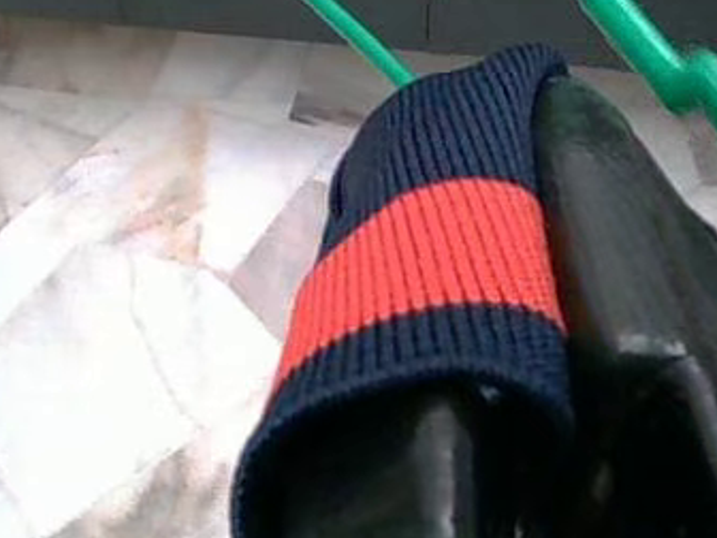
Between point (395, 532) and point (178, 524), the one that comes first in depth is point (395, 532).
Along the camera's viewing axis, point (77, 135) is 1245 millimetres out.
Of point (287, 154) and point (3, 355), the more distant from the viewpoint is point (287, 154).
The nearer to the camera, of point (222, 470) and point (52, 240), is point (222, 470).
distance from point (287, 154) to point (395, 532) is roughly 1148 millimetres
